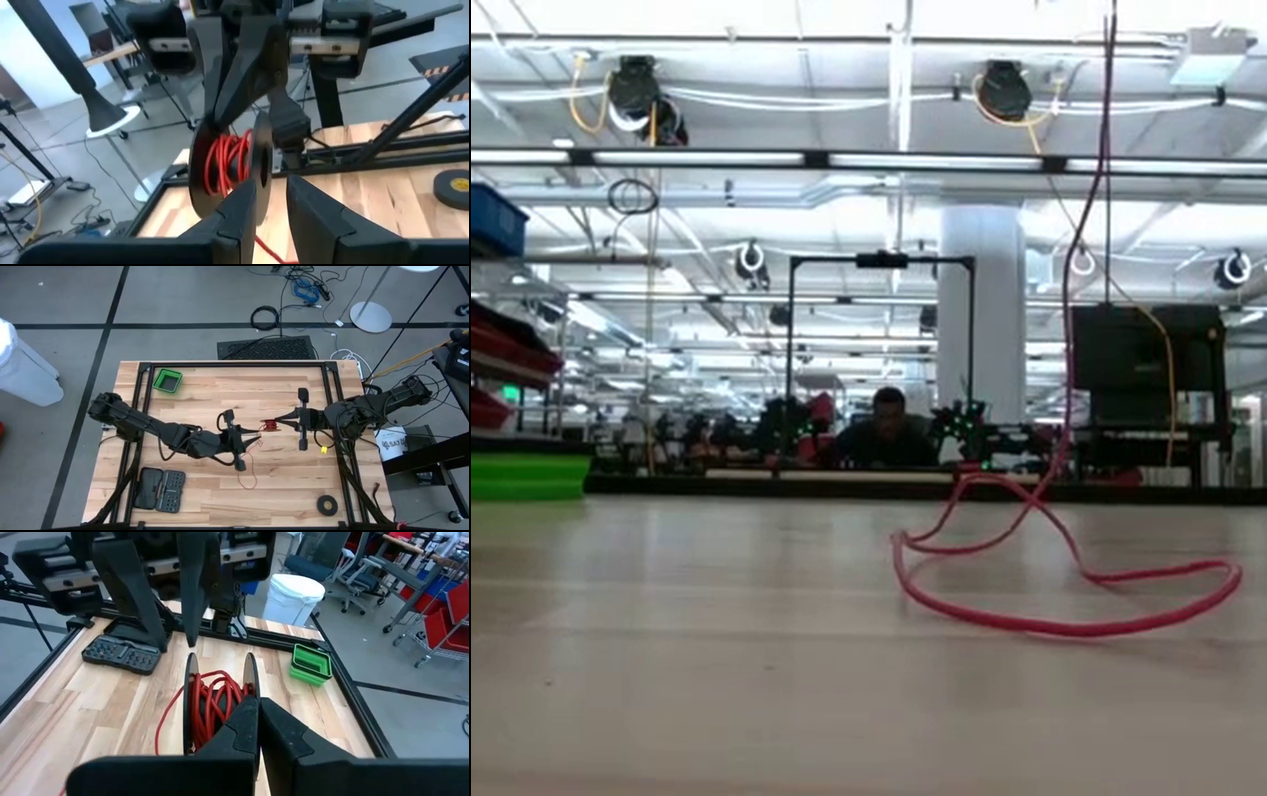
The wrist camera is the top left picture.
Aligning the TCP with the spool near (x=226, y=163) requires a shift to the left.
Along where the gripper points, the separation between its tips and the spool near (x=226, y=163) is 2.5 cm.
